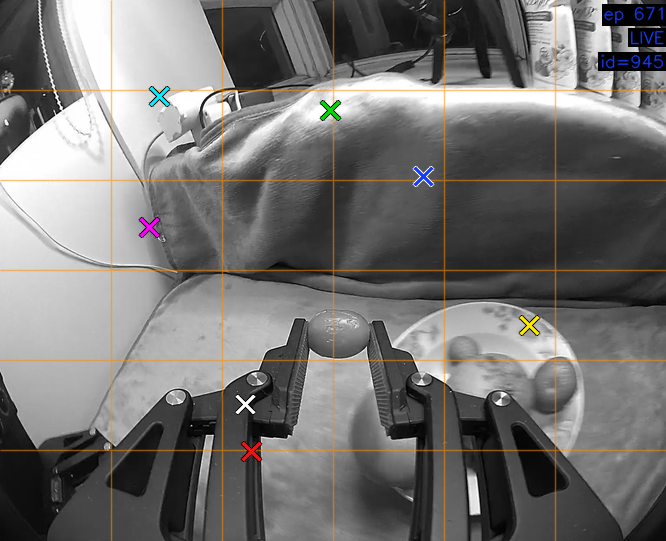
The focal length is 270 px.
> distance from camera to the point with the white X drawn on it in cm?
6.8 cm
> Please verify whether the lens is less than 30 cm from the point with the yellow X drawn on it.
Yes
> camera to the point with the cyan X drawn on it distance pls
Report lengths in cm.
33.5 cm
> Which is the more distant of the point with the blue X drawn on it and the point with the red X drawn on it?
The point with the blue X drawn on it
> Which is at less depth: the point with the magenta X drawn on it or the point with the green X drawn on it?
The point with the green X drawn on it
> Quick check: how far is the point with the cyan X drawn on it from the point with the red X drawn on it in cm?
54.6 cm
